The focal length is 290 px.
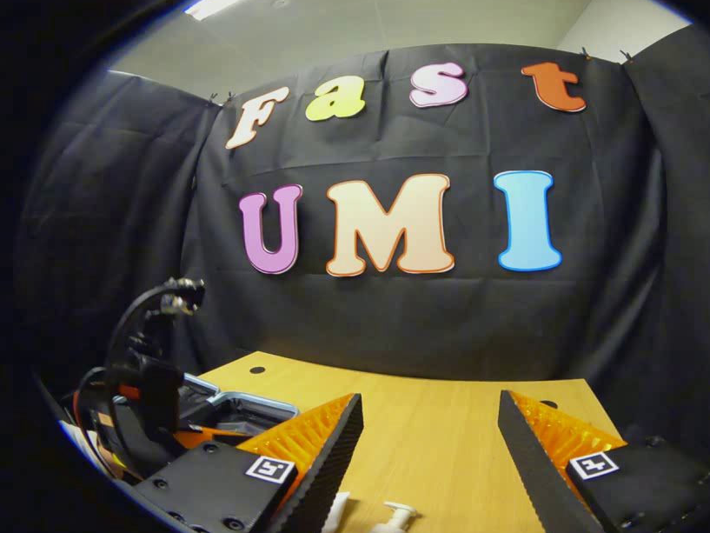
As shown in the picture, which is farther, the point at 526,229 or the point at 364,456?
the point at 526,229

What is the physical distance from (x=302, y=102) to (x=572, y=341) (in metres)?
1.368

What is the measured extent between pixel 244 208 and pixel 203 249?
1.085ft

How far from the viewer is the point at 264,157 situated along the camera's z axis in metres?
1.000

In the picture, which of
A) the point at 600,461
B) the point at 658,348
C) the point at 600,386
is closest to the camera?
the point at 600,461

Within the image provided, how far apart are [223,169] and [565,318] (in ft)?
4.748

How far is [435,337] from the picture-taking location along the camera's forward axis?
0.737m

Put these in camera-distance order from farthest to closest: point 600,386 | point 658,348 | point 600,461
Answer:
point 600,386
point 658,348
point 600,461

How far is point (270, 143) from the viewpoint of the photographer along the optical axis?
3.262 ft

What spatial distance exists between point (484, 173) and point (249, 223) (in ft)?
2.722

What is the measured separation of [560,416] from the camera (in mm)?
83

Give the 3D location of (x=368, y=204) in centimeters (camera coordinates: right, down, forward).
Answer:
(3.6, -21.1, 82.8)

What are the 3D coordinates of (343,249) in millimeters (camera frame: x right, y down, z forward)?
(-36, -57, 853)

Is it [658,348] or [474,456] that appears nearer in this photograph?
[474,456]

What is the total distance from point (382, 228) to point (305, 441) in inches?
29.44

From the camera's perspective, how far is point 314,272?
35.30 inches

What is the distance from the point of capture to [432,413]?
541 mm

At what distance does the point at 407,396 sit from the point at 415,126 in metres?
0.910

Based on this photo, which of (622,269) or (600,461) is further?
(622,269)

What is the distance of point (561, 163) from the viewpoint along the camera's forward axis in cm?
57.8

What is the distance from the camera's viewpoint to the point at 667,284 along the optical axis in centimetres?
39.2

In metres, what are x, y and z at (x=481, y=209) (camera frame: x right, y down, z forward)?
(0.336, -0.182, 0.693)

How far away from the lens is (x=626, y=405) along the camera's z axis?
0.462 meters
